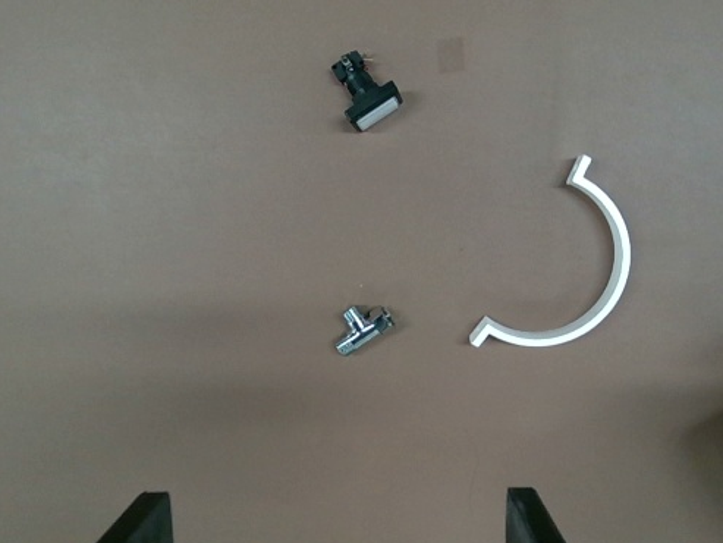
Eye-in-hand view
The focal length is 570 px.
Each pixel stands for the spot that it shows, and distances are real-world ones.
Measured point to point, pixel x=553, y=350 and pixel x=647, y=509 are 186 mm apart.
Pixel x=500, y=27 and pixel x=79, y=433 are 574 mm apart.
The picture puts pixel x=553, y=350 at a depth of 528 mm.
